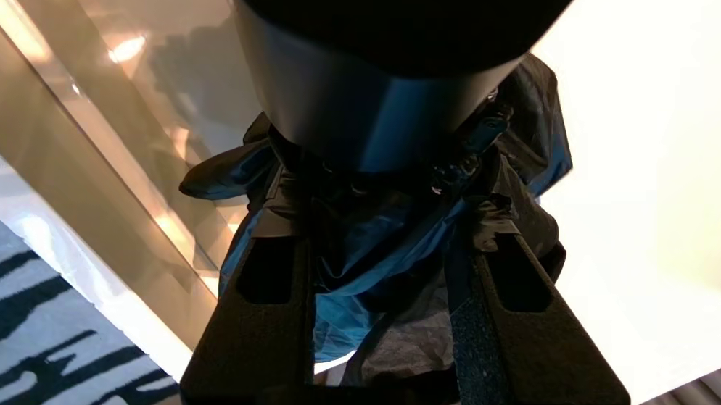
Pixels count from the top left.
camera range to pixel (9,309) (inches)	25.8
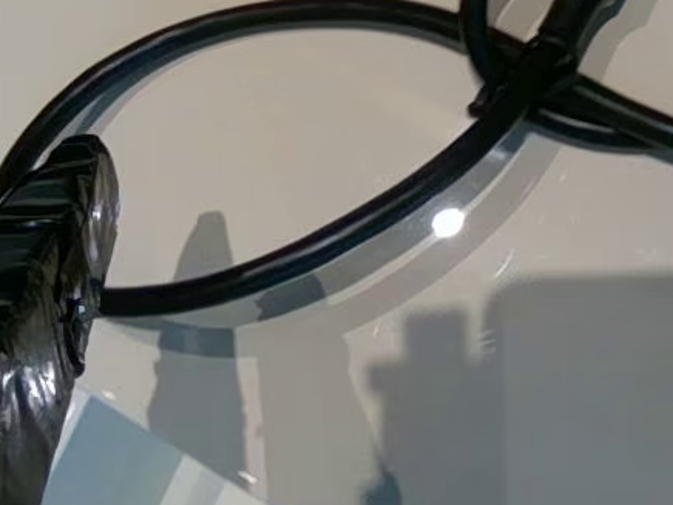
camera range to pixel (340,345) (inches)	6.3
